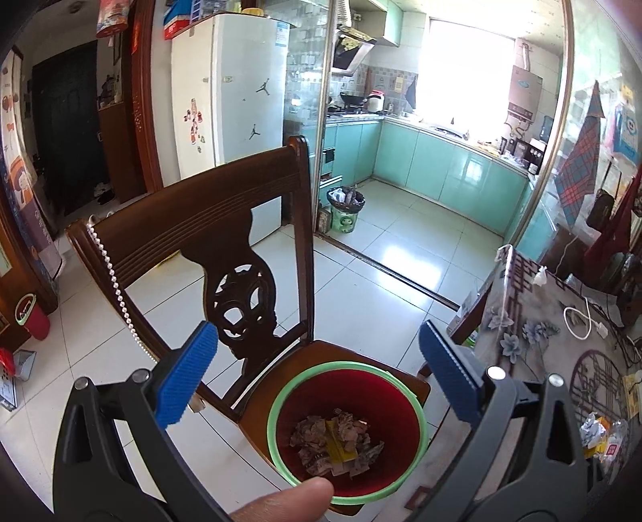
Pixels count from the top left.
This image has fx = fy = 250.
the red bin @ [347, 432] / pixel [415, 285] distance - 4.1 feet
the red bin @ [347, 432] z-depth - 1.3 feet
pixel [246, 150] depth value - 4.1 feet
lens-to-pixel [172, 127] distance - 4.2 feet
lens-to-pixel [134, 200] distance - 6.9 feet
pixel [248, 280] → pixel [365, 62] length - 10.8 feet
